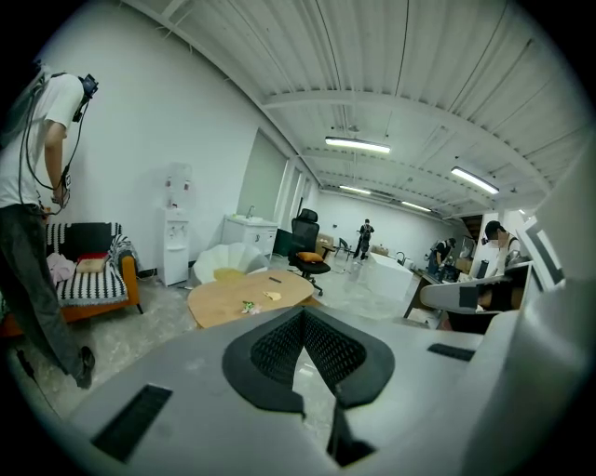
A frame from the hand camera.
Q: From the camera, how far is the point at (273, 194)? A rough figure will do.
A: It's 3.4 m away.
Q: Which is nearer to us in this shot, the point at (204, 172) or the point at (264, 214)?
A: That would be the point at (204, 172).
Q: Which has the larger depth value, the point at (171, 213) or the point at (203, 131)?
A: The farther one is the point at (203, 131).
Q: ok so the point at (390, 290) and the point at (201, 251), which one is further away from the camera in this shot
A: That would be the point at (390, 290).
